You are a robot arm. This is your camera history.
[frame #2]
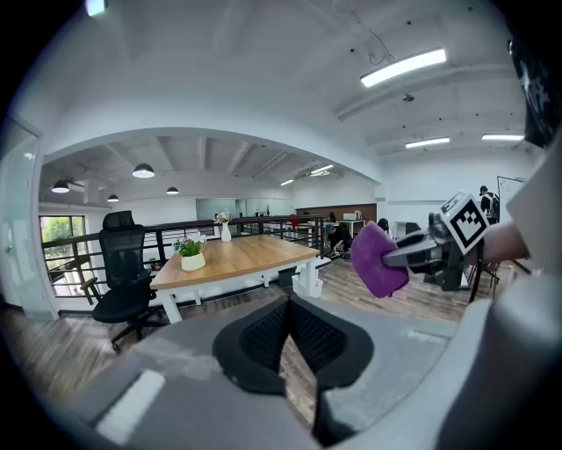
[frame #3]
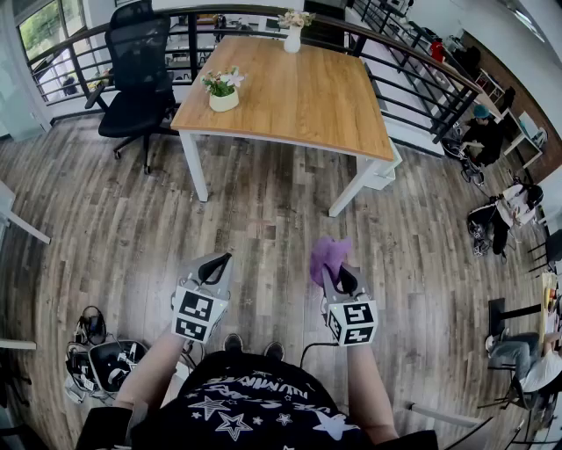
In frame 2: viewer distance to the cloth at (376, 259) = 0.228 meters
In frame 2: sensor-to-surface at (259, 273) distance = 0.710 meters
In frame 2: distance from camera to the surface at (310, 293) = 0.983 meters
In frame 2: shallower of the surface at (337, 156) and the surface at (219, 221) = the surface at (219, 221)
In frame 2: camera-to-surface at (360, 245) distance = 0.244 meters
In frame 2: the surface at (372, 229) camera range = 0.231 meters
